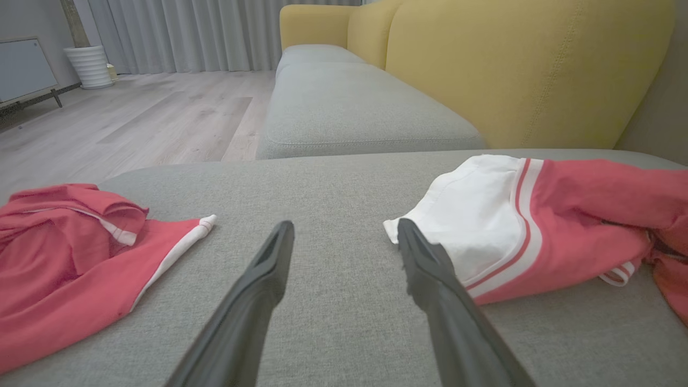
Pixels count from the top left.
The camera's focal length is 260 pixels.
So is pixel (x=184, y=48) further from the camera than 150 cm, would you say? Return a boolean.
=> True
